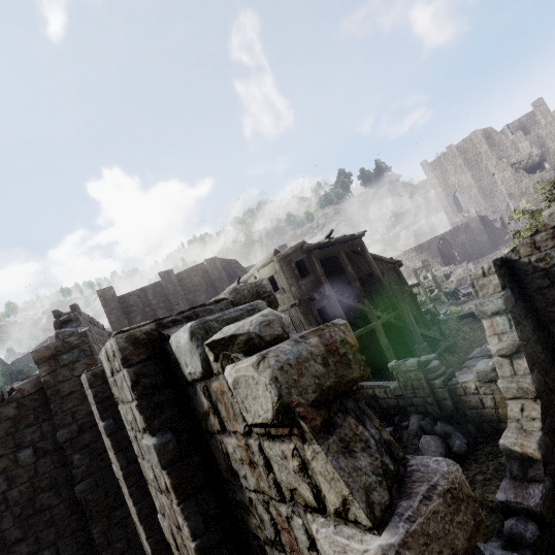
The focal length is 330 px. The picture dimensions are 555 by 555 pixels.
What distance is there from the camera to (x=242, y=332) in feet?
7.73

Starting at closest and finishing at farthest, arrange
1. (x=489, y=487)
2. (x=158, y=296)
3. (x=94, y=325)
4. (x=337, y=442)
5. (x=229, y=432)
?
(x=337, y=442) < (x=229, y=432) < (x=489, y=487) < (x=94, y=325) < (x=158, y=296)

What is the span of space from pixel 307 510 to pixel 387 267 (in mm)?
24514

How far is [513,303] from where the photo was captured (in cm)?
825

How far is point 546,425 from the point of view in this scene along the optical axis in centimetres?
713

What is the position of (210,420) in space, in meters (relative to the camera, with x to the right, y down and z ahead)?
(-0.58, 1.26, 2.93)

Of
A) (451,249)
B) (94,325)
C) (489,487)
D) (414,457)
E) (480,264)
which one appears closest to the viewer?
(414,457)

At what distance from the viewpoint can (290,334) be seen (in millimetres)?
2676

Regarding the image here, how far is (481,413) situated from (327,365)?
11.5 meters

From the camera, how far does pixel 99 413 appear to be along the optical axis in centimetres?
655

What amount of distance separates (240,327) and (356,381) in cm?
89

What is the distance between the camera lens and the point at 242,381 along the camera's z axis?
84.3 inches

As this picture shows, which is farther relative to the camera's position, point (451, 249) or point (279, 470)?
point (451, 249)

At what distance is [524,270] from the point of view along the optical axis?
8687 millimetres

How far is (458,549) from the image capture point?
168 centimetres

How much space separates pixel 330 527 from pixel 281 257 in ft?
52.5

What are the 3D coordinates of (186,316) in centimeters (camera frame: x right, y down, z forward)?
(-99, 43, 366)

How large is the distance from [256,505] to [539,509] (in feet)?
21.3

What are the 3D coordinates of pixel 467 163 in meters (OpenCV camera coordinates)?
(34.02, -20.29, 57.51)

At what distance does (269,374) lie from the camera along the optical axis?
1903 mm

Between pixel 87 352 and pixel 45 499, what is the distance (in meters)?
3.70

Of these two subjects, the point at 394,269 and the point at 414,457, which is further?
the point at 394,269

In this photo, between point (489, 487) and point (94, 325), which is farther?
point (94, 325)
